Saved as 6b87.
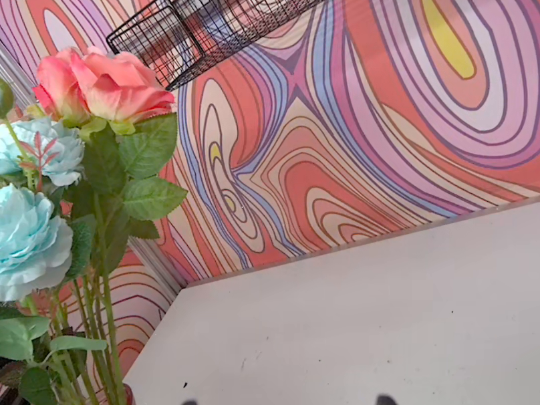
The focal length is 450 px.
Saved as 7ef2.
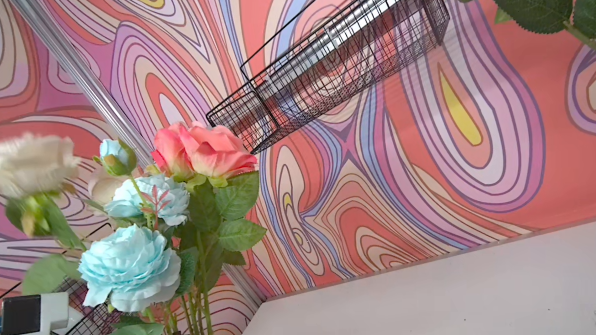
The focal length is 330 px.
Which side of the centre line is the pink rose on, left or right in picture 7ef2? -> Left
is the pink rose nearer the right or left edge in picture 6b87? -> Left
